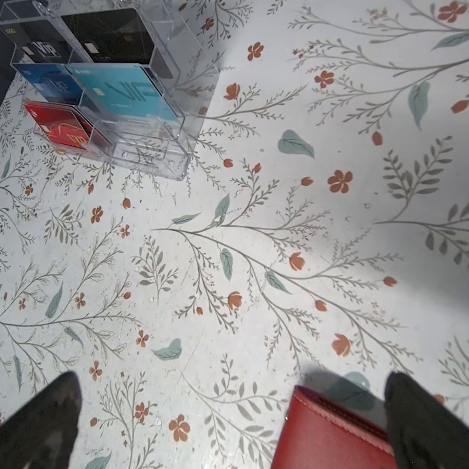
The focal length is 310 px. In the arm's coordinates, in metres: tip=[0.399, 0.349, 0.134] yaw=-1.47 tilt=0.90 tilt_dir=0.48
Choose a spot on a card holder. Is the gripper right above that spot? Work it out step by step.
Card holder: at (330, 450)
Spot straight below the gripper: (310, 360)
Offset right in the picture ~ 0.010 m
Offset up in the picture ~ -0.041 m
Picture right, in the arm's axes = (cos(yaw), sin(yaw)) = (cos(-1.47), sin(-1.47)) = (0.101, -0.995)
Picture up, in the arm's axes = (-sin(yaw), cos(yaw)) = (0.995, 0.101)
Move = offset right * picture right + offset up * picture up = 0.010 * (0.101, -0.995) + (-0.041) * (0.995, 0.101) = (-0.040, -0.014) m
Goal = tip + move = (0.399, 0.349) + (-0.040, -0.014) = (0.359, 0.335) m
Distance to move = sqrt((-0.040)**2 + (-0.014)**2) = 0.042 m
Lined up (within 0.02 m)? 0.042 >= 0.02, so no
